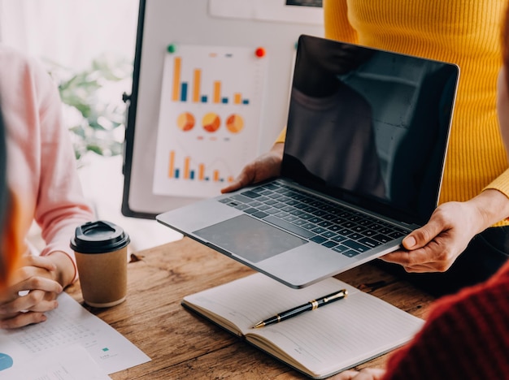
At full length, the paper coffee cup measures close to 10.6 cm.
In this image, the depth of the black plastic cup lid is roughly 118.2 cm.
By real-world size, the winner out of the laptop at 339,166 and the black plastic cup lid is the laptop.
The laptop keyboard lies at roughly 120.0 cm from the camera.
